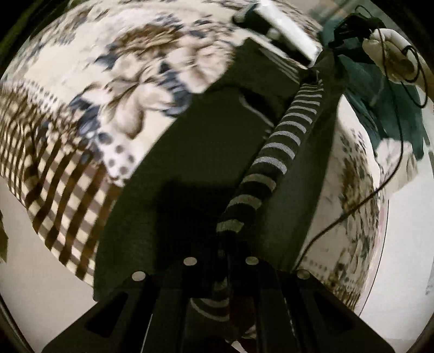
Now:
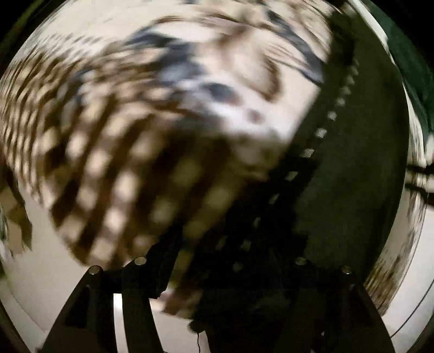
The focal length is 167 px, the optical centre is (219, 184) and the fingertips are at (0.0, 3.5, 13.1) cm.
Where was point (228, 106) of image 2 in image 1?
[105, 145]
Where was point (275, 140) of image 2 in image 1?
[131, 161]
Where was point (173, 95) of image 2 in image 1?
[83, 141]
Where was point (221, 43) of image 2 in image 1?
[115, 102]
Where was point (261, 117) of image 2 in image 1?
[123, 148]
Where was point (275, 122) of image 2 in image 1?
[132, 149]
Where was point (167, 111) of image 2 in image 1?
[79, 151]
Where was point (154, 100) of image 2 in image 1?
[74, 144]
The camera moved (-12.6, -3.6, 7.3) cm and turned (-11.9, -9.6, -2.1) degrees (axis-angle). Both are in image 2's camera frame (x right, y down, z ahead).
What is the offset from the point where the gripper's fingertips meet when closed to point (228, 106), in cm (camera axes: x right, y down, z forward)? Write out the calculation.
Same point in image 1: (105, 145)
Lens distortion: too large to triangulate
Depth ~ 12.0 cm
Right of the camera ~ 0.7 cm
Down from the camera ~ -6.1 cm
From the fingertips = (right, down, depth) - fingertips = (0.7, -6.1, 12.0) - (0.0, 3.5, 13.1) = (0.7, -9.6, -1.1) cm
Would the fingertips close on that exact spot? no
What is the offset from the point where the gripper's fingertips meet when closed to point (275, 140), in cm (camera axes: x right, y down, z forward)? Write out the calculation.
Same point in image 1: (131, 161)
Lens distortion: too large to triangulate
Depth ~ 12.5 cm
Right of the camera ~ 4.5 cm
Down from the camera ~ -3.5 cm
From the fingertips = (right, down, depth) - fingertips = (4.5, -3.5, 12.5) - (0.0, 3.5, 13.1) = (4.5, -7.0, -0.6) cm
Would the fingertips close on that exact spot? no
